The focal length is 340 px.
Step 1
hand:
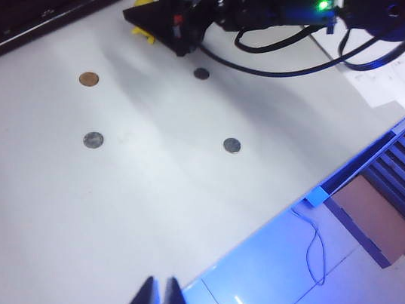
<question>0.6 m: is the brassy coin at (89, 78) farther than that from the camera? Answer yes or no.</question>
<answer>No</answer>
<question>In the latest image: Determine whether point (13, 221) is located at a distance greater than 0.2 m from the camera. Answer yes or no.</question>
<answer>Yes</answer>
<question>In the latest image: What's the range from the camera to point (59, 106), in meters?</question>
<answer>0.348 m</answer>
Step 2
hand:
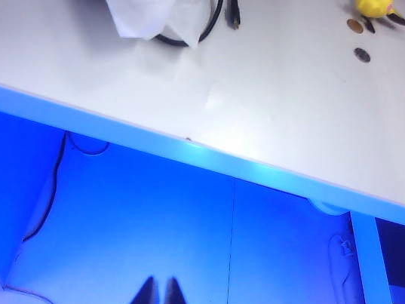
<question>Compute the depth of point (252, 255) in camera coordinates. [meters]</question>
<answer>1.011 m</answer>
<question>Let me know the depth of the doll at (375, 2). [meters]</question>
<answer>0.369 m</answer>
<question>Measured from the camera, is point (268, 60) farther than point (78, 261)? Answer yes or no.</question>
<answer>No</answer>
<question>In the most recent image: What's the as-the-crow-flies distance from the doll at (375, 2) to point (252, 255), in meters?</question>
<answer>0.793 m</answer>
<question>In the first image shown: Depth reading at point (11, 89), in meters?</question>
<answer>0.350 m</answer>
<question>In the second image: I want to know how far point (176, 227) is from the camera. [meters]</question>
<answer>0.984 m</answer>
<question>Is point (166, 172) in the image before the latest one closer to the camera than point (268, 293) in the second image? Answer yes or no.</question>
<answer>Yes</answer>
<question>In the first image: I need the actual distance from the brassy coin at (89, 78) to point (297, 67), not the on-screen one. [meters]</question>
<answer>0.255 m</answer>
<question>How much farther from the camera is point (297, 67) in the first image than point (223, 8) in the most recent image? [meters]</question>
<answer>0.135 m</answer>
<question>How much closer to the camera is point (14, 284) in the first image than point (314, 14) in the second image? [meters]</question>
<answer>0.095 m</answer>
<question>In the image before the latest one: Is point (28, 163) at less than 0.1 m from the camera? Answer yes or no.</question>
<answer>No</answer>
